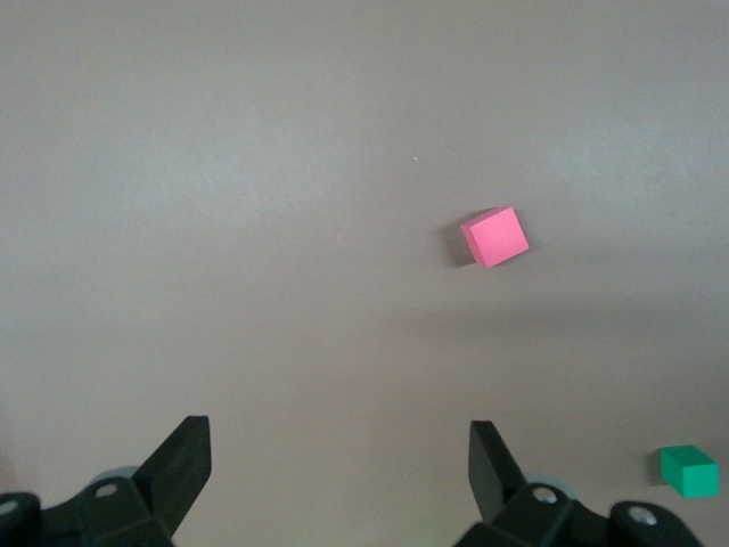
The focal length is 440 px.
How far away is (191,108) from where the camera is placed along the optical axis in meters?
0.600

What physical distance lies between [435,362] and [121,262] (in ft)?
1.581

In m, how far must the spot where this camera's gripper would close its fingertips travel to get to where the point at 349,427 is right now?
0.535

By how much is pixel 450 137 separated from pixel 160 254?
443 mm

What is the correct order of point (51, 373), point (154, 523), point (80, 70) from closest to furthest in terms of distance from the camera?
1. point (154, 523)
2. point (80, 70)
3. point (51, 373)

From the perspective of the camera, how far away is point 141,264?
63.7 centimetres

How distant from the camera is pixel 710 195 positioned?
0.608m

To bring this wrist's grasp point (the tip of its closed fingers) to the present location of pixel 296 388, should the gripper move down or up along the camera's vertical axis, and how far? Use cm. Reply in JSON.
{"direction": "down", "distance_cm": 10.2}

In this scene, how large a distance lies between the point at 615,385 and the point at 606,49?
473 mm

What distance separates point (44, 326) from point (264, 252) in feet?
1.162

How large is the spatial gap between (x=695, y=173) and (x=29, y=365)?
100.8 cm

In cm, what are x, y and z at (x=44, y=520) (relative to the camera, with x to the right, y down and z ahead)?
(-7.4, 5.5, 10.1)

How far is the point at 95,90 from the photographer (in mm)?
598

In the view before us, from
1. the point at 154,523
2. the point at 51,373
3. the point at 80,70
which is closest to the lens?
the point at 154,523

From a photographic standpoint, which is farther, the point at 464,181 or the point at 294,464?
the point at 294,464

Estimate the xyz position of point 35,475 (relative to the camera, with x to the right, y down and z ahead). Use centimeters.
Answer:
(-52.7, 31.3, 69.5)

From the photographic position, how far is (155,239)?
24.83 inches

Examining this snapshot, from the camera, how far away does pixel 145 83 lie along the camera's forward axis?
59.6cm

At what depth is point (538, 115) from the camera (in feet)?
1.952

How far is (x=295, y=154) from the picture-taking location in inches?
23.94

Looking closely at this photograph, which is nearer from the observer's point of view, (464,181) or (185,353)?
(464,181)

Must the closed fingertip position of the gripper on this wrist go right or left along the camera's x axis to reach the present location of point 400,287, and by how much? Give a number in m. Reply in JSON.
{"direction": "right", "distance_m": 0.057}

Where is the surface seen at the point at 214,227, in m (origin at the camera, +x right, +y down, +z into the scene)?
(-0.218, -0.073, 0.626)

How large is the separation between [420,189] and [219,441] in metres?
0.487

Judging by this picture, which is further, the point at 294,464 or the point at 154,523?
the point at 294,464

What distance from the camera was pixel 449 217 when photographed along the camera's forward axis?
61.9 centimetres

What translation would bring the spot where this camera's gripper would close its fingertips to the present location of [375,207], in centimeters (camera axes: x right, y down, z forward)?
(2.0, -16.1, 45.4)
